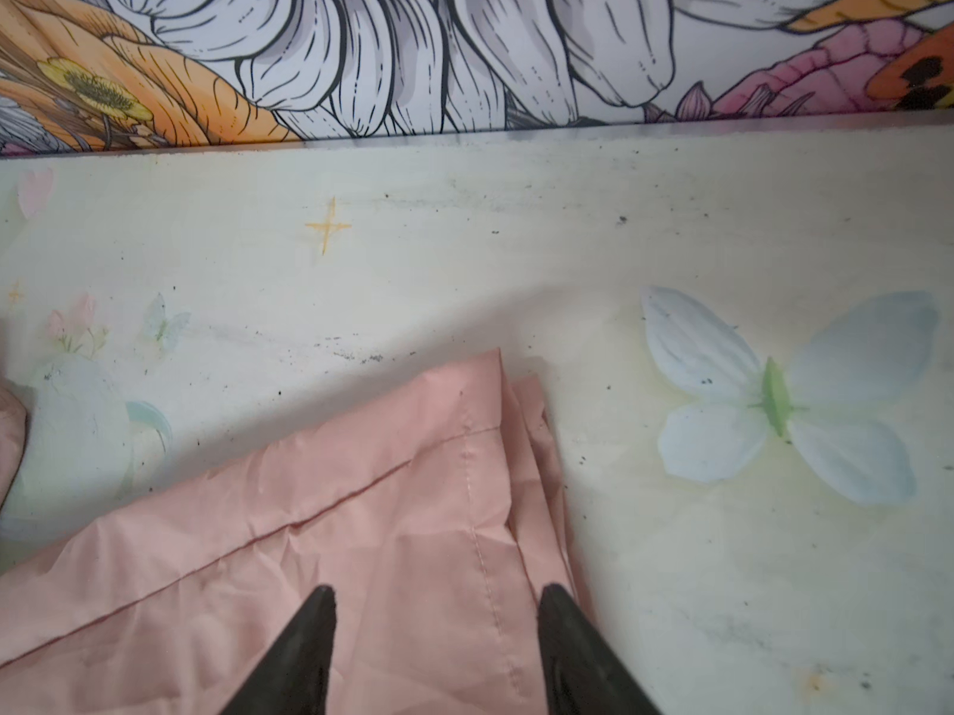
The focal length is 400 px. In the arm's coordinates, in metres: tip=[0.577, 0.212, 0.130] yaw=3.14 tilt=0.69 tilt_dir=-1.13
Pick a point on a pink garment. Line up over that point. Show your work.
Pink garment: at (135, 614)
Going straight down, the gripper lands at: (498, 533)
Offset right in the picture ≈ -0.218 m
Offset up in the picture ≈ -0.057 m
Picture right, in the arm's axes = (cos(yaw), sin(yaw)) = (cos(3.14), sin(3.14)) = (-1.000, 0.002)
Picture up, in the arm's axes = (-sin(yaw), cos(yaw)) = (-0.002, -1.000)
Move = offset right · picture right + offset up · picture up = -0.218 · (-1.000, 0.002) + (-0.057) · (-0.002, -1.000) = (0.218, 0.057) m
Target = tip + move = (0.577, 0.212) + (0.218, 0.057) = (0.795, 0.269) m
Distance to move = √(0.218² + 0.057²) = 0.225 m
Lined up already (within 0.02 m)? 0.225 ≥ 0.02, so no
